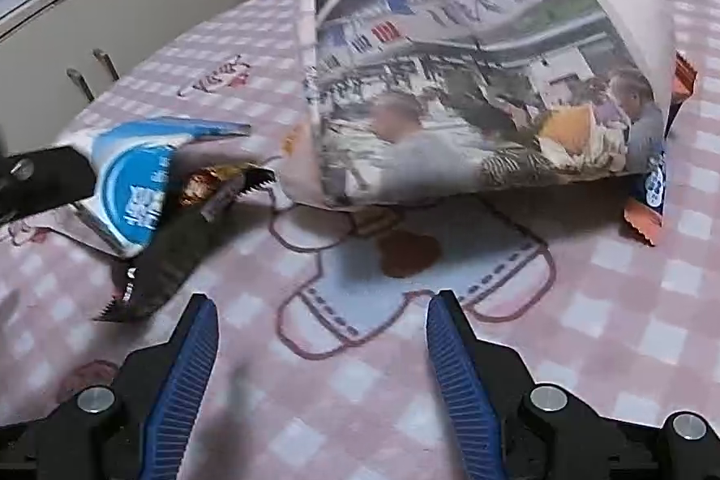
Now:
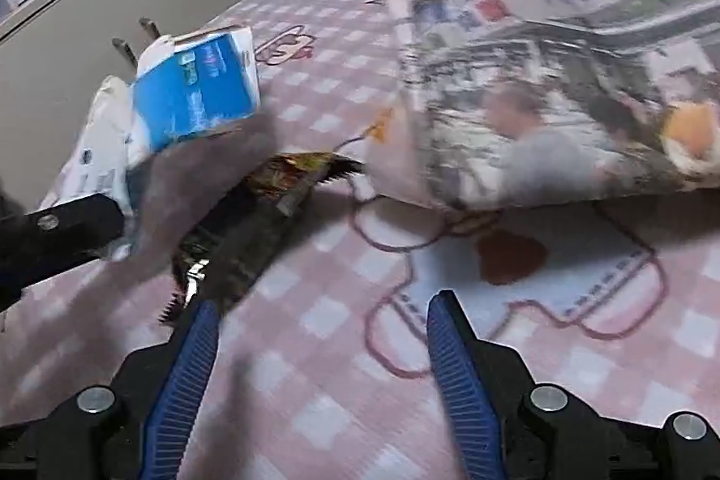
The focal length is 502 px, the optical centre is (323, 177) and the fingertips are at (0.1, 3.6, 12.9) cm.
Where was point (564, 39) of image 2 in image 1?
[450, 55]
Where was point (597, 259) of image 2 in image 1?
[489, 251]
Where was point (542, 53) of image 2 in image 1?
[427, 69]
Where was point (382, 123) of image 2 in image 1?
[292, 137]
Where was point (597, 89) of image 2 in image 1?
[477, 98]
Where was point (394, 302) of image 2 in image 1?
[303, 295]
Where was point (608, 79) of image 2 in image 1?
[489, 89]
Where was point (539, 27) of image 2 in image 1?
[428, 46]
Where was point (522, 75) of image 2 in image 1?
[406, 88]
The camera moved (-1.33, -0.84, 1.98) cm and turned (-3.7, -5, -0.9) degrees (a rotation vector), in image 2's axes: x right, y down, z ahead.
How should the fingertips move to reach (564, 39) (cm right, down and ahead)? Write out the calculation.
In image 1: (450, 55)
Lens distortion: too large to triangulate
Depth by eye ≈ 12.3 cm
Right of the camera ≈ 6.7 cm
Down from the camera ≈ -3.8 cm
Offset = (right, down, depth) − fingertips = (6.7, -3.8, 12.3) − (0.1, 3.6, 12.9) = (6.6, -7.4, -0.6) cm
Between the fingers? no
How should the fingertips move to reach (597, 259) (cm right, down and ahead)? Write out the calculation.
In image 1: (489, 251)
Lens distortion: too large to triangulate
Depth by eye ≈ 12.7 cm
Right of the camera ≈ 7.9 cm
Down from the camera ≈ 2.4 cm
Offset = (right, down, depth) − fingertips = (7.9, 2.4, 12.7) − (0.1, 3.6, 12.9) = (7.8, -1.2, -0.2) cm
Between the fingers? no
